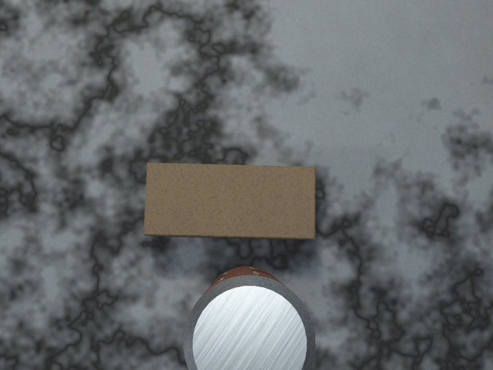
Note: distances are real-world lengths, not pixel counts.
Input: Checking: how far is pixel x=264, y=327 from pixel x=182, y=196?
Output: 5.2 inches.
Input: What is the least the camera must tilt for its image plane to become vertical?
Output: 83 deg.
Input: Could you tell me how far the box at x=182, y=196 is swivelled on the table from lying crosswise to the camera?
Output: 1 deg.
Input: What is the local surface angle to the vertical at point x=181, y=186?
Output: 90 deg.
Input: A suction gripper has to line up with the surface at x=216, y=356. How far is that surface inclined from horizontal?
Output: 0 deg.
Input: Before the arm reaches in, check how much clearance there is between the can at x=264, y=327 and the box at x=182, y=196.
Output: 0.7 inches.
